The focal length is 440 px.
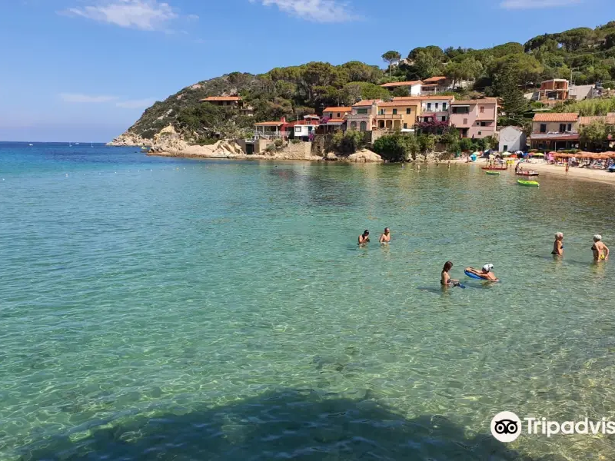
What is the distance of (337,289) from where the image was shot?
1464cm

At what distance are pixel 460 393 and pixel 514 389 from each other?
1.13 meters

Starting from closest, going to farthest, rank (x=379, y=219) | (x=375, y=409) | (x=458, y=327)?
(x=375, y=409) → (x=458, y=327) → (x=379, y=219)

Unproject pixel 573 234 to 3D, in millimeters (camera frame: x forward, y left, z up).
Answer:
(22656, -13870, -221)

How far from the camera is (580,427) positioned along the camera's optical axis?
758 centimetres

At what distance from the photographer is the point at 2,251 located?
19.1 meters

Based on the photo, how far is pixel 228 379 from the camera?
9.13 m

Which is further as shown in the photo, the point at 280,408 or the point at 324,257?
the point at 324,257

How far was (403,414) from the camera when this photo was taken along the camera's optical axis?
8001mm

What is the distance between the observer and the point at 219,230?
24.3m

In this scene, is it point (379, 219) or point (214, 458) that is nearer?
point (214, 458)

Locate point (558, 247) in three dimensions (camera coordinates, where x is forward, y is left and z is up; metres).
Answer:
(18.43, -10.62, -0.73)

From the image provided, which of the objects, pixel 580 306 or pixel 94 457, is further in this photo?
pixel 580 306

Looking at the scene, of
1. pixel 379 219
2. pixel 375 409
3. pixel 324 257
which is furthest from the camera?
pixel 379 219

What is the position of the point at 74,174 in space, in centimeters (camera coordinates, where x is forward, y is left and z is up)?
(6277, 3265, 783)

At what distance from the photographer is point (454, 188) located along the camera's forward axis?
1697 inches

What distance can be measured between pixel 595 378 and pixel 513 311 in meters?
3.65

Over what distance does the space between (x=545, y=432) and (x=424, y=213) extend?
23.0m

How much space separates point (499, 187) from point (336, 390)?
4001 cm

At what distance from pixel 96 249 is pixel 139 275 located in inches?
196

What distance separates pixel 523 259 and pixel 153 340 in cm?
1477

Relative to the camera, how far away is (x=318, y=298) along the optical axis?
45.1 ft

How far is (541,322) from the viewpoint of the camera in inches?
465
